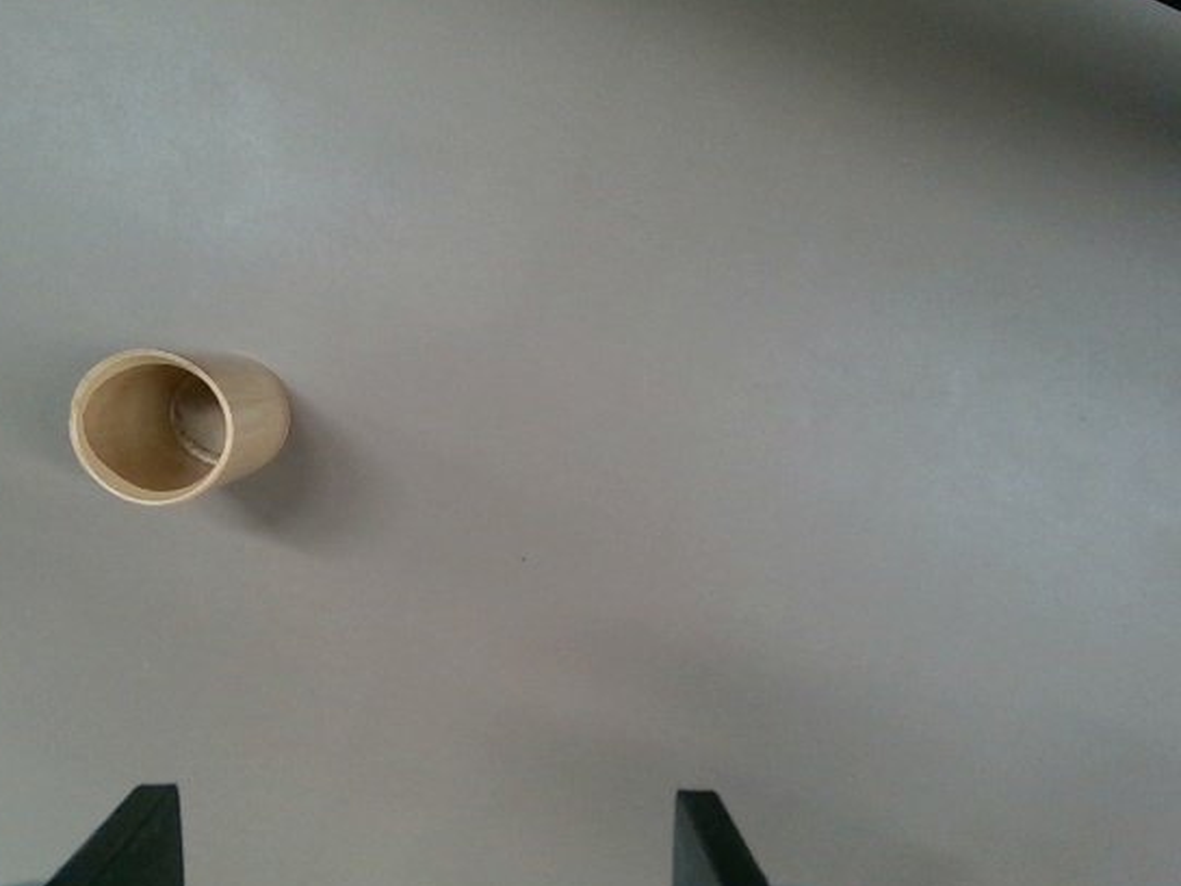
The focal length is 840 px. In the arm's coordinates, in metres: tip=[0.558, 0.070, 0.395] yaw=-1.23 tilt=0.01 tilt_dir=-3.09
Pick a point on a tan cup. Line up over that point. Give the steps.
Tan cup: at (167, 425)
Spot straight below the gripper: (474, 514)
Gap right in the image ≈ -0.199 m
Gap up in the image ≈ 0.062 m
Image right, in the arm's axes = (cos(yaw), sin(yaw)) = (cos(-1.23), sin(-1.23)) = (0.334, -0.942)
Image up, in the arm's axes = (-sin(yaw), cos(yaw)) = (0.942, 0.334)
Move = gap right * image right + gap up * image up = -0.199 * (0.334, -0.942) + 0.062 * (0.942, 0.334) = (-0.008, 0.208) m
Goal = tip + move = (0.558, 0.070) + (-0.008, 0.208) = (0.550, 0.278) m
Length of the move = sqrt((-0.008)^2 + 0.208^2) = 0.208 m
Already lined up (within 0.02 m)? 0.208 >= 0.02, so no
